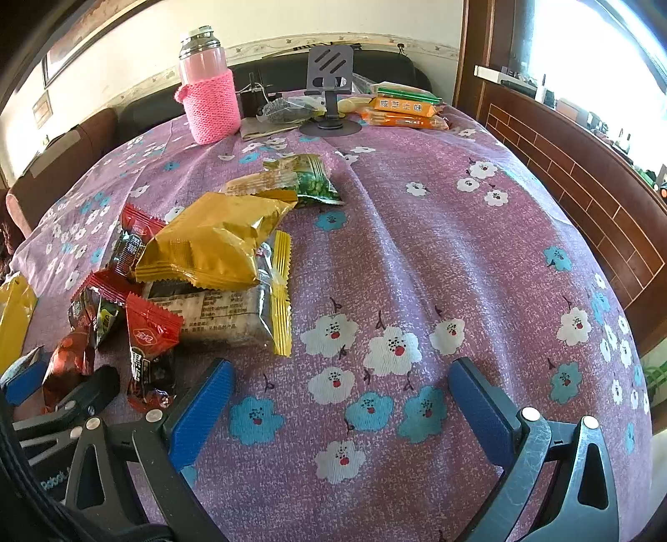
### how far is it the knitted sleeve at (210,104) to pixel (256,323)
32.1cm.

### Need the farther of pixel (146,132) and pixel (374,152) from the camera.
Pixel (146,132).

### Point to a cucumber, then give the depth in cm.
Cucumber not found.

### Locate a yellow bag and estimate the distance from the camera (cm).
(208,246), 9.2cm

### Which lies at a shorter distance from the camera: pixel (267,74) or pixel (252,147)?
Pixel (252,147).

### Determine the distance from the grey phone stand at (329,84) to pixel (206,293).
29.1cm.

